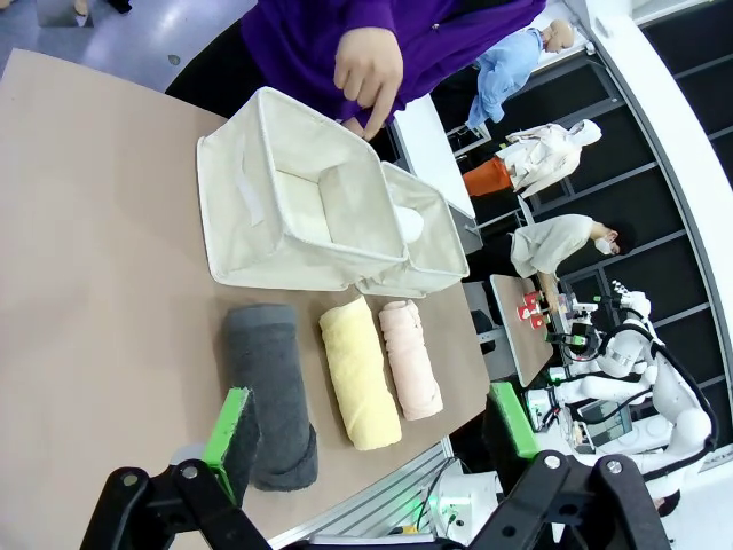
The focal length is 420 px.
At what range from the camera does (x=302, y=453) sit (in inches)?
16.26

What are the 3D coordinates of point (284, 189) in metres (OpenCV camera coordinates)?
(-0.131, -0.149, 0.654)

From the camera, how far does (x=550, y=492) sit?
8.2 cm

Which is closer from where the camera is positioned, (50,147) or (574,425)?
(50,147)

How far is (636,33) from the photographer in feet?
10.56

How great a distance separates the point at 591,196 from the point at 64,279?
439.2 centimetres

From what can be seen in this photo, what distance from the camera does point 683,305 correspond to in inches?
125.87

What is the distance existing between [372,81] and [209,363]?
1.315ft

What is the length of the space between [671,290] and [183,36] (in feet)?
14.61

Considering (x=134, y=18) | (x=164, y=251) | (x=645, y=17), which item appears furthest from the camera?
(x=645, y=17)

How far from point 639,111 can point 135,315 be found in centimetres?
457.9

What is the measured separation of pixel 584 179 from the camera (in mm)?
3795

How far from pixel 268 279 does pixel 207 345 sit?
0.416 feet

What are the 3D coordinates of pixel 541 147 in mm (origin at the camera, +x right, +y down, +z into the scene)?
(1408, -1075, 3009)

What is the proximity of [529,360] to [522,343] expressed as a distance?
11.7 cm

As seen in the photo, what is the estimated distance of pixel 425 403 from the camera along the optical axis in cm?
68.8

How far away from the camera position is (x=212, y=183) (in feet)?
1.65

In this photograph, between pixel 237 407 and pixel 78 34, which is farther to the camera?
pixel 78 34

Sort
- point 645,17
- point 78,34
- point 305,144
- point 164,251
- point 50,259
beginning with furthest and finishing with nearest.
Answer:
point 645,17 > point 78,34 > point 305,144 > point 164,251 > point 50,259

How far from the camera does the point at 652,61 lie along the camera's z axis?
3.16 meters

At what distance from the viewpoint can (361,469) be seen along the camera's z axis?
58.3 centimetres

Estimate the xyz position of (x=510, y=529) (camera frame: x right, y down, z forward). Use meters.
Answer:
(0.031, 0.053, 0.074)

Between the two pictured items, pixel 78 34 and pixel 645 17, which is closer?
pixel 78 34
